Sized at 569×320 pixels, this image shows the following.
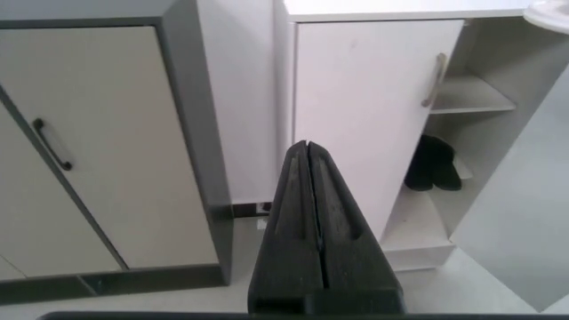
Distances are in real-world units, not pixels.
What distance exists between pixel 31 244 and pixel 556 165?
1.171 meters

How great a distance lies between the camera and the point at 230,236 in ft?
3.196

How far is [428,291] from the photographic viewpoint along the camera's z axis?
908mm

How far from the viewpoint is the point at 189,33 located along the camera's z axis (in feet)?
1.808

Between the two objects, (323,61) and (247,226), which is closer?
(323,61)

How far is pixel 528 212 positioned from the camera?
25.91 inches

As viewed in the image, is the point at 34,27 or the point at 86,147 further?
the point at 86,147

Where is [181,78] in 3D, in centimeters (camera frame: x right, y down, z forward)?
(-17.4, -14.5, 48.8)

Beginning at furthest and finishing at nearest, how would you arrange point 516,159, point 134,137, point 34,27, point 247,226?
point 247,226 → point 516,159 → point 134,137 → point 34,27

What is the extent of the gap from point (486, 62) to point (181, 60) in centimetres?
71.5

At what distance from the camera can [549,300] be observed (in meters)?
0.687

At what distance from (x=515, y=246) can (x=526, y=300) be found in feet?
0.512

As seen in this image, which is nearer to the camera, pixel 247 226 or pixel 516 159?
pixel 516 159

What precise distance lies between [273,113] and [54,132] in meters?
0.506

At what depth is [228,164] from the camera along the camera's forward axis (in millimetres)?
940

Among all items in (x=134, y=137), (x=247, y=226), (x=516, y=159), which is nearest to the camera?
(x=134, y=137)

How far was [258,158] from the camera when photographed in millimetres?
935

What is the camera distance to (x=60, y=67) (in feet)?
1.389

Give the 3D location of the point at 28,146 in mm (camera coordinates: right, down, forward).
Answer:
(-449, -32, 502)

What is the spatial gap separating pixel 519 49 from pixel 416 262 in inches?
25.53

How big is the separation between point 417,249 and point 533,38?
1.935ft

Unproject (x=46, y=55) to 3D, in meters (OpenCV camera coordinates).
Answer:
(-0.342, -0.157, 0.411)

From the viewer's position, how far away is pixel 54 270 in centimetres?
74.9
